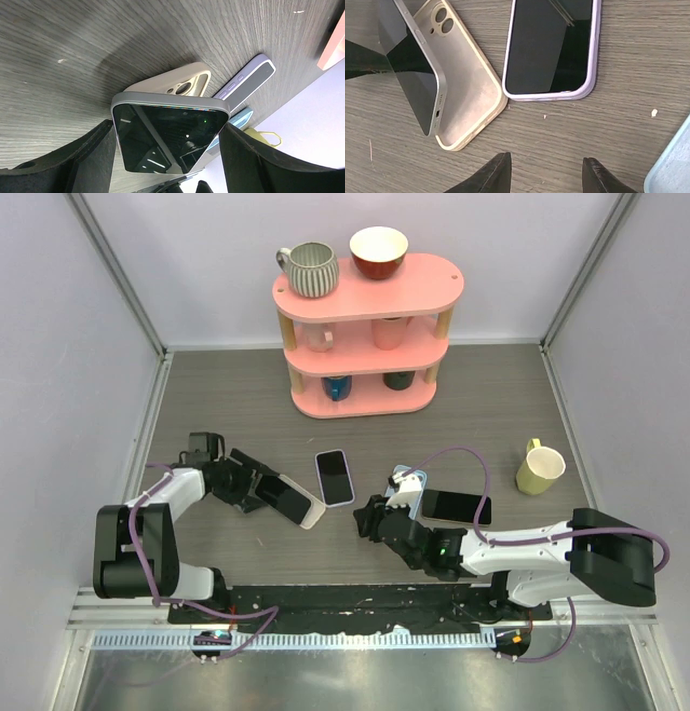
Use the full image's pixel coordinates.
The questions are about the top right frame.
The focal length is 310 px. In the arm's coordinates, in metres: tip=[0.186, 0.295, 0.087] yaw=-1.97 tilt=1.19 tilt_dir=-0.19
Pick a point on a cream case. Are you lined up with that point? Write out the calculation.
Cream case: at (469, 94)
Spot straight below the gripper: (594, 179)
Gap right in the picture ≈ -0.111 m
Gap up in the picture ≈ 0.079 m
Picture right, in the arm's axes = (cos(yaw), sin(yaw)) = (cos(-1.97), sin(-1.97)) = (-0.389, -0.921)
Picture up, in the arm's axes = (-sin(yaw), cos(yaw)) = (0.921, -0.389)
Move = gap right * picture right + gap up * picture up = -0.111 * (-0.389, -0.921) + 0.079 * (0.921, -0.389) = (0.116, 0.072) m
Goal = tip + move = (0.186, 0.295) + (0.116, 0.072) = (0.302, 0.367) m
Distance to move = sqrt(0.116^2 + 0.072^2) = 0.137 m
Lined up (within 0.02 m)? 0.137 >= 0.02, so no
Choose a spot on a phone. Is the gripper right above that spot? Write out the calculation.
Phone: at (416, 69)
Spot straight below the gripper: (594, 179)
Gap right in the picture ≈ -0.122 m
Gap up in the picture ≈ 0.084 m
Picture right, in the arm's axes = (cos(yaw), sin(yaw)) = (cos(-1.97), sin(-1.97)) = (-0.389, -0.921)
Picture up, in the arm's axes = (-sin(yaw), cos(yaw)) = (0.921, -0.389)
Move = gap right * picture right + gap up * picture up = -0.122 * (-0.389, -0.921) + 0.084 * (0.921, -0.389) = (0.125, 0.080) m
Goal = tip + move = (0.186, 0.295) + (0.125, 0.080) = (0.311, 0.375) m
Distance to move = sqrt(0.125^2 + 0.080^2) = 0.148 m
Lined up (within 0.02 m)? 0.148 >= 0.02, so no
